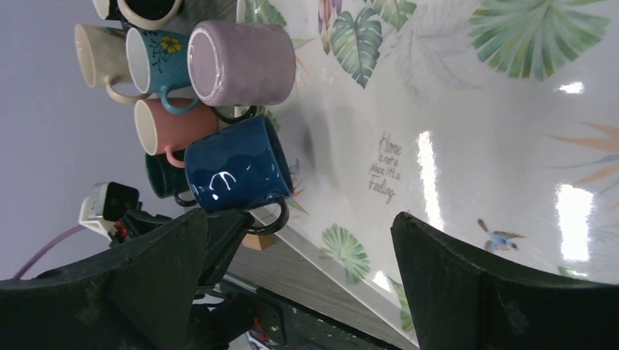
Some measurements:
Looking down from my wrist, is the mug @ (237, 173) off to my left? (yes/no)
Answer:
Yes.
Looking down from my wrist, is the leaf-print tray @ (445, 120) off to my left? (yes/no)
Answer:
No.
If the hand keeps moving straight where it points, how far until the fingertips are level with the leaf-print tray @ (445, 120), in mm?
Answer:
105 millimetres.
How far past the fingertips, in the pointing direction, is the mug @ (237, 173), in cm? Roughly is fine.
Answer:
10 centimetres.
